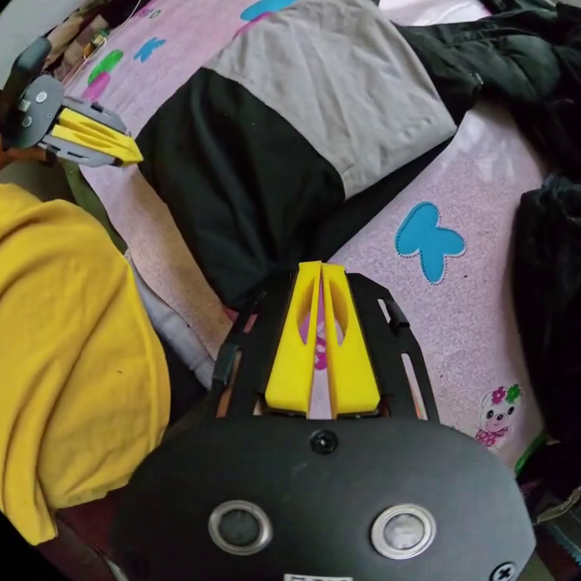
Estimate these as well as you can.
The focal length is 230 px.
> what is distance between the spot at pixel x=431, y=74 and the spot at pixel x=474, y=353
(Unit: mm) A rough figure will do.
314
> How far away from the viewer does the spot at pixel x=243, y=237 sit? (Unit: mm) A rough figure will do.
190
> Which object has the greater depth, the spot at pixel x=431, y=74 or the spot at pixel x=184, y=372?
spot at pixel x=184, y=372
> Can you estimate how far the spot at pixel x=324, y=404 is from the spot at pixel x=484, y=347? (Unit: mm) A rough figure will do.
200
